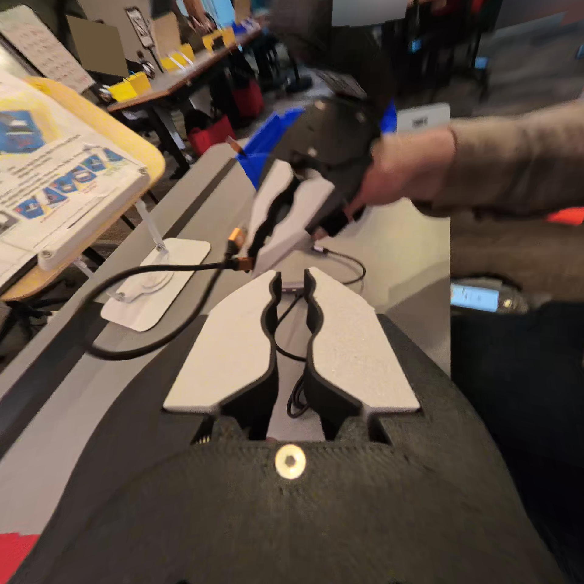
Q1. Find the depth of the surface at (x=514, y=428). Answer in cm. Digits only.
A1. 26.4

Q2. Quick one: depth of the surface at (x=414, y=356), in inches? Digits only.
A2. 3.0

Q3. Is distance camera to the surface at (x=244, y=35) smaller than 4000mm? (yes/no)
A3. Yes.

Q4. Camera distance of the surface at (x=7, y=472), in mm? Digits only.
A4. 351

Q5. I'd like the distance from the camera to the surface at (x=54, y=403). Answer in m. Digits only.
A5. 0.400

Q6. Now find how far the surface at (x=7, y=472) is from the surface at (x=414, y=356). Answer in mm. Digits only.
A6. 575

